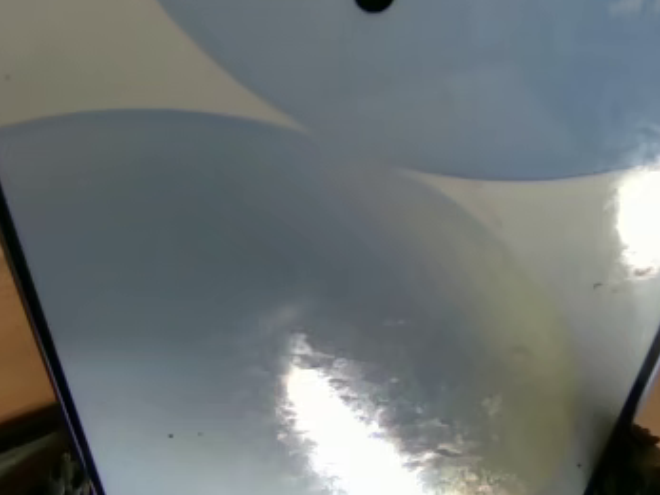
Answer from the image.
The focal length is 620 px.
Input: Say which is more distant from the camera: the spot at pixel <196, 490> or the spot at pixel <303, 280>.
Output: The spot at pixel <196, 490>
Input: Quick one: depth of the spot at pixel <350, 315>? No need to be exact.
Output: 8 cm
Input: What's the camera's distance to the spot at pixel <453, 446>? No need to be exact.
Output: 9 cm
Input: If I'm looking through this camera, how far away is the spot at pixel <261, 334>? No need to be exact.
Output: 8 cm
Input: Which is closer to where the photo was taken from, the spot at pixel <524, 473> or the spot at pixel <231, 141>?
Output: The spot at pixel <231, 141>
